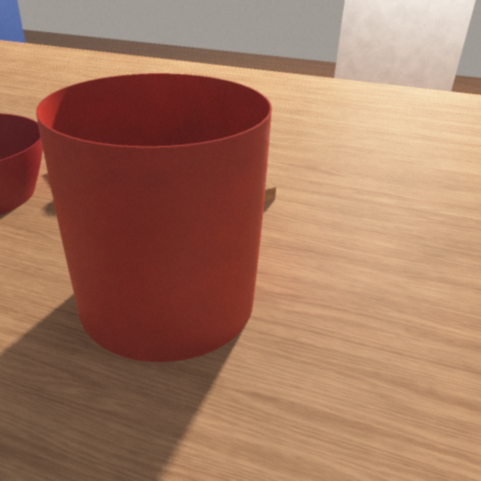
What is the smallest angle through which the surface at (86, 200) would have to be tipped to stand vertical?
0°
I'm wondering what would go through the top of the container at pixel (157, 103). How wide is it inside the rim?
0.137 m
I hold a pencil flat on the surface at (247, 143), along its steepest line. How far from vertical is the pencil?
0°
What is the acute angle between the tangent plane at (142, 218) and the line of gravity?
1°
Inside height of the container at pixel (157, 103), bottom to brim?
0.146 m
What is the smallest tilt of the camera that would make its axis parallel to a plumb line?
57°
